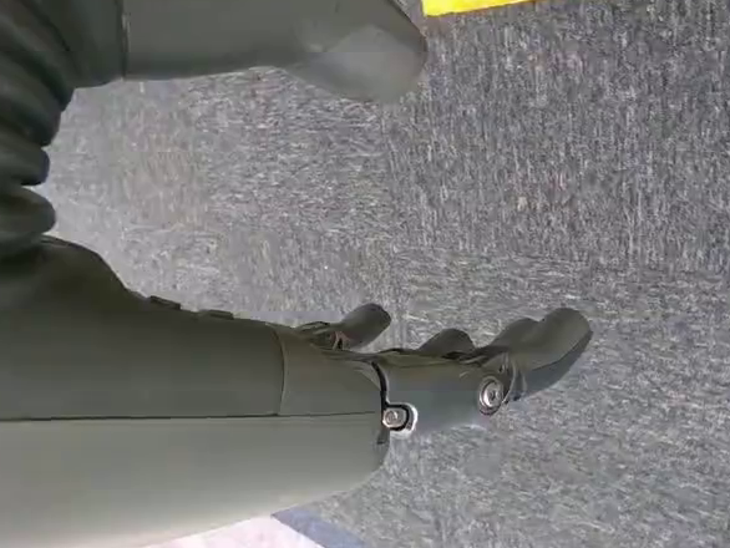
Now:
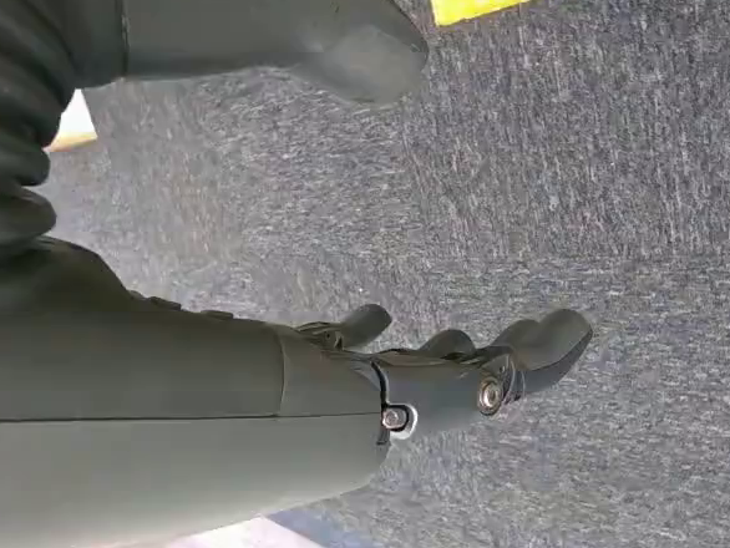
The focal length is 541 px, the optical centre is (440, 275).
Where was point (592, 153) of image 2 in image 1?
[563, 160]
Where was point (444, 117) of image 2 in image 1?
[423, 107]
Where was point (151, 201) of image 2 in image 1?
[118, 154]
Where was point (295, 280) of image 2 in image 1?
[261, 251]
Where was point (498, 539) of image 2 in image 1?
[439, 520]
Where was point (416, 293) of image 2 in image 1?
[381, 276]
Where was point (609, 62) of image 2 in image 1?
[588, 74]
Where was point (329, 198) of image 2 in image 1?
[302, 173]
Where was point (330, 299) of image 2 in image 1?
[295, 274]
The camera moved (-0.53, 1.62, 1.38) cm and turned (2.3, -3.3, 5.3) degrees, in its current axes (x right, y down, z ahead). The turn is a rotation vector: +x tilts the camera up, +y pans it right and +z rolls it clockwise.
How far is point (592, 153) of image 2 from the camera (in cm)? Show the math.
In image 1: (563, 160)
Lens distortion: small
With the camera's turn undone = (563, 160) rotated by (-2.3, 3.3, -5.3) degrees = (585, 169)
Shift in y = 169 − 153 = 16 px
Pixels from centre = 169 − 275 = -106 px
Depth = (focal length × move down − pixels from centre × move ahead) ÷ shift = (541 × 1.62 − (-106) × 1.38) ÷ 16 = (876.42 − (-146.28)) ÷ 16 = 1022.7 ÷ 16 = 63.9 cm
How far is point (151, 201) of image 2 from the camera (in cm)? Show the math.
In image 1: (118, 154)
Lens distortion: small
With the camera's turn undone = (118, 154) rotated by (-2.3, 3.3, -5.3) degrees = (153, 208)
Shift in y = 208 − 201 = 7 px, too small to triangulate
Estimated depth ≈ 135.1 cm
